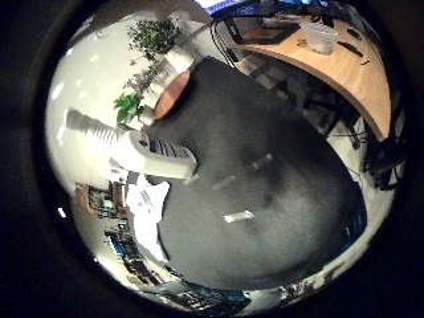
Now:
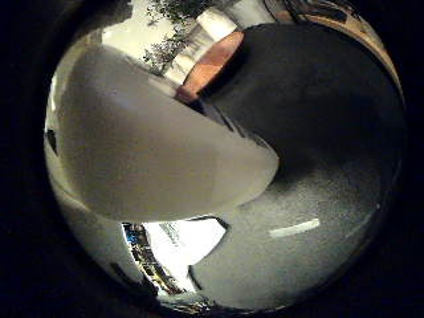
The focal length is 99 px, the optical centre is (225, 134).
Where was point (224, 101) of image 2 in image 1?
[175, 121]
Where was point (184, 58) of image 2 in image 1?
[156, 85]
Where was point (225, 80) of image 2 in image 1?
[178, 107]
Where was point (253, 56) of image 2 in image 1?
[193, 91]
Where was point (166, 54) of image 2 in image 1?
[143, 82]
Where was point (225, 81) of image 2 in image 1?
[178, 108]
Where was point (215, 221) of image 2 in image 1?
[166, 182]
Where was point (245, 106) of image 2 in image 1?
[182, 125]
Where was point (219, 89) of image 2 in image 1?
[174, 113]
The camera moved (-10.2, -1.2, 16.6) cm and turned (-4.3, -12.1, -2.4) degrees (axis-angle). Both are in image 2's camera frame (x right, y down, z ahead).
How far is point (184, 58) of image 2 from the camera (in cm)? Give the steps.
Match in image 1: (156, 85)
Lens distortion: too large to triangulate
Depth by eye: about 31.5 cm
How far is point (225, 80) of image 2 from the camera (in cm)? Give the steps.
Match in image 1: (178, 107)
Lens distortion: too large to triangulate
Depth by eye: about 21.5 cm
